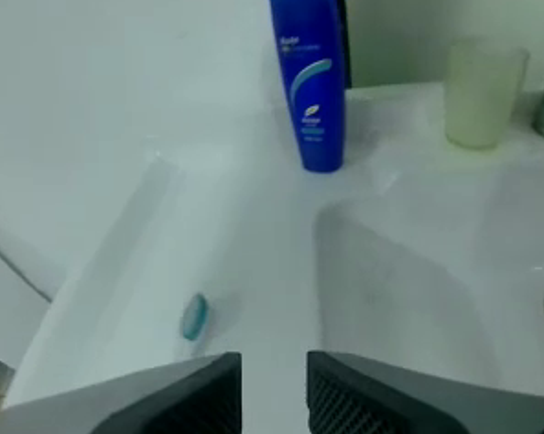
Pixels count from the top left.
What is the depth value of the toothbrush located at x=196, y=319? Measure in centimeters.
17.4cm.
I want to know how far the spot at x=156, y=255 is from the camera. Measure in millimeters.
225mm.
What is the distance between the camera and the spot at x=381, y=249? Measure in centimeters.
26.2cm.
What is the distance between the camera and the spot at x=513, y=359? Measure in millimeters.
209mm.
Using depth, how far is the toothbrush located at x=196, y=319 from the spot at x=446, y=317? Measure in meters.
0.250m.
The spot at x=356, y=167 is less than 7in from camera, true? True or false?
False.
